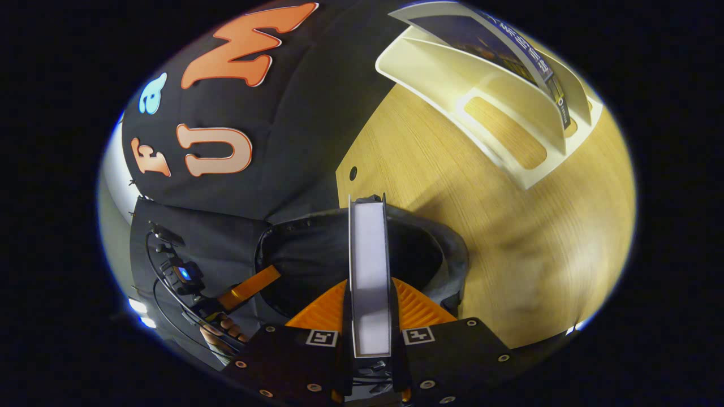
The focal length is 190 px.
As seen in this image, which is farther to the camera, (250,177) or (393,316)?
(250,177)

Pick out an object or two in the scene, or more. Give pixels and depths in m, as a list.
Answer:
- book (369, 265): 0.142 m
- bookshelf (452, 85): 0.233 m

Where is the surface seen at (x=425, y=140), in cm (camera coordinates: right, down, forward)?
(14.0, -17.4, 37.2)

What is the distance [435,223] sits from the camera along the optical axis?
1.070 ft

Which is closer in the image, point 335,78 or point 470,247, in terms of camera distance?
point 470,247

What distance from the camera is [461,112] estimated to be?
273mm

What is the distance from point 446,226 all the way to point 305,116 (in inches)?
21.90

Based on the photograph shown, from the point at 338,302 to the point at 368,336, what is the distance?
1.94 inches

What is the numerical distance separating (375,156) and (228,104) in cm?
52.2

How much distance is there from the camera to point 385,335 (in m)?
0.111

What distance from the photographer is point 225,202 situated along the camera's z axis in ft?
2.559

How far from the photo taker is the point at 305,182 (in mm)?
874

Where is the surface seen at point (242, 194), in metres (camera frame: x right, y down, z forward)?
(-0.617, -0.079, 0.780)

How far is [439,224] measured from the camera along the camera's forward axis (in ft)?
1.045

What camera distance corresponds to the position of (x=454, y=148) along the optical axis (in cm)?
30.3

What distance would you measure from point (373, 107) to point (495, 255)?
2.035 feet

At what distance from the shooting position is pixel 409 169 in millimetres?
418

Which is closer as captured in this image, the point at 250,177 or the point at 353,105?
the point at 353,105
